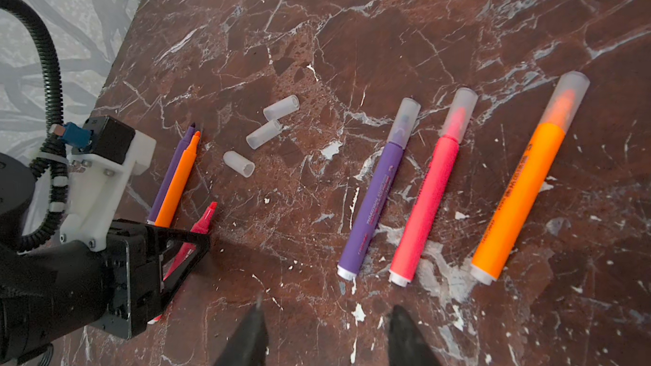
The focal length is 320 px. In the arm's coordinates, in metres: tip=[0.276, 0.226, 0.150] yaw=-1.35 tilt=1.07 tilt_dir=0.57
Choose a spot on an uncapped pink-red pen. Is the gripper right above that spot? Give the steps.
Uncapped pink-red pen: at (203, 221)
Spot straight below the gripper: (438, 322)
Error right in the picture ≈ -0.221 m
Error up in the picture ≈ 0.089 m
Picture right, in the arm's axes = (cos(yaw), sin(yaw)) = (cos(-1.35), sin(-1.35)) = (0.219, -0.976)
Picture up, in the arm's axes = (-sin(yaw), cos(yaw)) = (0.976, 0.219)
Move = error right · picture right + error up · picture up = -0.221 · (0.219, -0.976) + 0.089 · (0.976, 0.219) = (0.038, 0.235) m
New position = tip + move = (0.276, 0.226) + (0.038, 0.235) = (0.314, 0.461) m
Length of the move = √(0.038² + 0.235²) = 0.238 m
Lined up (within 0.02 m)? 0.238 ≥ 0.02, so no
